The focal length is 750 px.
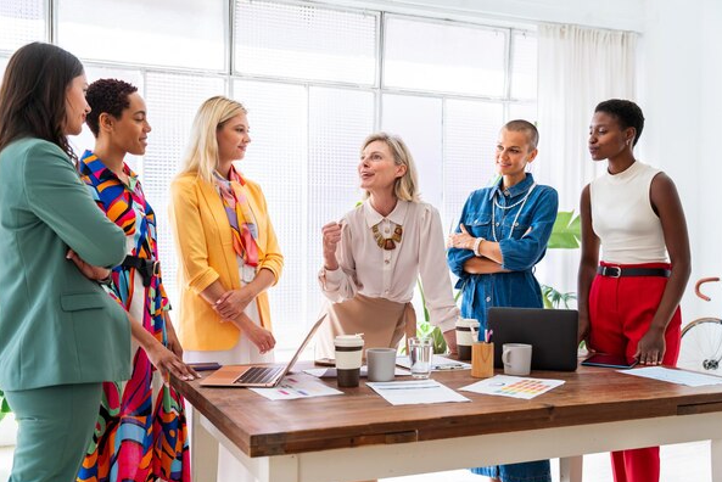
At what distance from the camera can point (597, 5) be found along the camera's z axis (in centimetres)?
588

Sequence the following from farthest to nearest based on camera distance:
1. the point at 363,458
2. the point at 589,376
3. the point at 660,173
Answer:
the point at 660,173 → the point at 589,376 → the point at 363,458

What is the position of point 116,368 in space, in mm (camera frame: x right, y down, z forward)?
(-615, 320, 1885)

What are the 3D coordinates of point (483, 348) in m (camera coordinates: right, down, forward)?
(0.35, 0.30, 2.13)

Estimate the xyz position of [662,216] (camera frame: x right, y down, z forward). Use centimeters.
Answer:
(107, -9, 267)

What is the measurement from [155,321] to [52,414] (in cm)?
63

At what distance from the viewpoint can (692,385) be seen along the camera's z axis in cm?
205

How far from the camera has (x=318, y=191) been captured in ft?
17.4

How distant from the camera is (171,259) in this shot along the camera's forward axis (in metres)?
4.86

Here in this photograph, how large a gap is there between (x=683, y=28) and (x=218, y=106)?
449cm

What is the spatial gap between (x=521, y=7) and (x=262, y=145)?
2.21 metres

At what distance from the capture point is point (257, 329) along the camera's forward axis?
279cm

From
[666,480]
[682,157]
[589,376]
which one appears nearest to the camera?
[589,376]

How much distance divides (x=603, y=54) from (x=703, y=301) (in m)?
2.10

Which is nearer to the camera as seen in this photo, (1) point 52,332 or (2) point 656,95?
(1) point 52,332

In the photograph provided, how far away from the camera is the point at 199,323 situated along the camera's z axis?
2751 mm

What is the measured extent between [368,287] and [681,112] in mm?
4183

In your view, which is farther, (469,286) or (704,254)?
(704,254)

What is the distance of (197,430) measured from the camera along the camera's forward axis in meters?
2.01

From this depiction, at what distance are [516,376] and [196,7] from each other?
3689mm

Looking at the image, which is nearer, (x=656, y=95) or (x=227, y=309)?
(x=227, y=309)

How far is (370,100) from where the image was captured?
549 centimetres

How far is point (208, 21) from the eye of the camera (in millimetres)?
4943
